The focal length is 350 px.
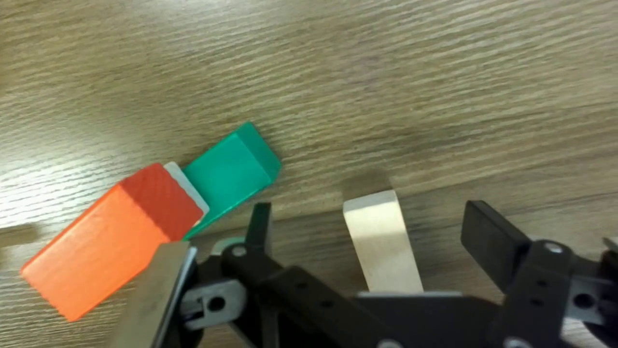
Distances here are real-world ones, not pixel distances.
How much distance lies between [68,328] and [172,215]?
0.18m

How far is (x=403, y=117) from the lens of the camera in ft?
0.59

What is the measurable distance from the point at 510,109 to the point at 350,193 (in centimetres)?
9.0

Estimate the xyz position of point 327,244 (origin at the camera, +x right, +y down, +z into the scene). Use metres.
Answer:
(0.010, 0.040, 0.206)

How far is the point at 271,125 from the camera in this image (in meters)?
0.19

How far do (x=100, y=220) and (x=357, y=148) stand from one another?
4.72 inches

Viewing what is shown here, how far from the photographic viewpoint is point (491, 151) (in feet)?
0.60

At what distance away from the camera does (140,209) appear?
0.12 metres

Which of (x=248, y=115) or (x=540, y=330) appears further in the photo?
(x=248, y=115)

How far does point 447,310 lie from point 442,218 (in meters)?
0.12

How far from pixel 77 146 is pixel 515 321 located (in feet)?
0.71

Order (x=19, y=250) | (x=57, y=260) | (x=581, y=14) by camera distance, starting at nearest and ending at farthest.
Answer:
(x=57, y=260) → (x=581, y=14) → (x=19, y=250)

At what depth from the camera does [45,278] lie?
0.13 meters

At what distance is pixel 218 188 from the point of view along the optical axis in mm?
167

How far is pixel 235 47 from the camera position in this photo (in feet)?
0.57

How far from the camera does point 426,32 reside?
166 mm

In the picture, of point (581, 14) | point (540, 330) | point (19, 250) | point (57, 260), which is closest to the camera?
point (540, 330)

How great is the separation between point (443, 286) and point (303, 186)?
4.03 inches

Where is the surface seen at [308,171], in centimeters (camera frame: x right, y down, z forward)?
(-0.1, -0.2, 19.2)

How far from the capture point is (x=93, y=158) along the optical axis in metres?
0.20

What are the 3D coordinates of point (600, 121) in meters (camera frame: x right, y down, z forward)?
(0.143, -0.026, 0.174)

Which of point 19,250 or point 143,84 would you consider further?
point 19,250
